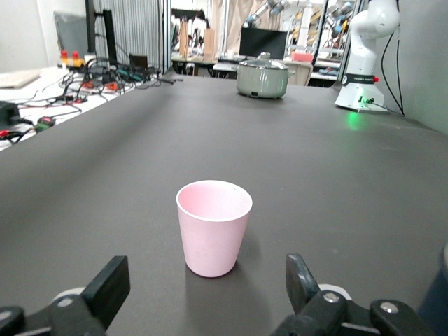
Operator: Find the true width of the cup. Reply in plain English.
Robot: Around 6.4 centimetres across.
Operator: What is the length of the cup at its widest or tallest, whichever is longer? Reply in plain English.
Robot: close to 10.3 centimetres
